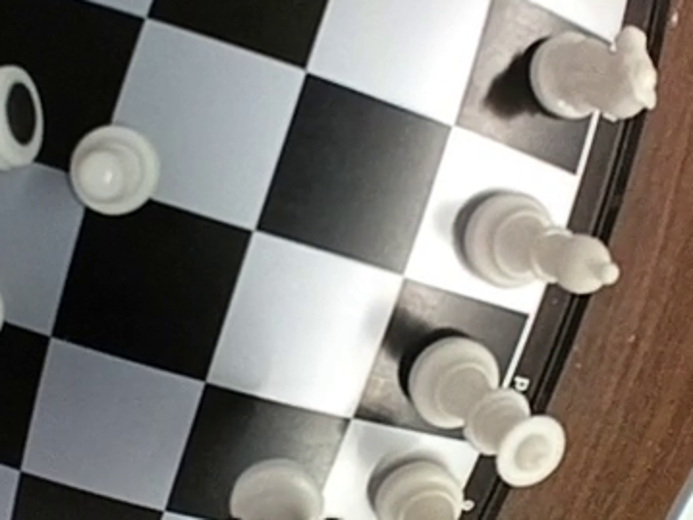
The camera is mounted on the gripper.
Q1. The surface at [296, 200] — depth? I need it in mm.
A1. ~122 millimetres

Q2. How long would a straight line from the surface at [296, 200] to the surface at [190, 200] be? I need it in mm.
A2. ~20 millimetres

Q3. what depth is the surface at [392, 147] at
I need it in mm.
A3. ~125 millimetres

Q4. Range to the surface at [591, 404]? I need it in mm.
A4. ~170 millimetres

Q5. The surface at [591, 404] to the surface at [244, 200], how far? I need it in mm.
A5. ~113 millimetres

Q6. At what distance from the camera does the surface at [244, 200] appear? I need it in mm.
A6. ~119 millimetres

Q7. Estimate depth: the surface at [458, 157]. I need it in mm.
A7. ~128 millimetres

Q8. Camera-to-surface at [190, 200] range? I need it in mm.
A8. ~117 millimetres

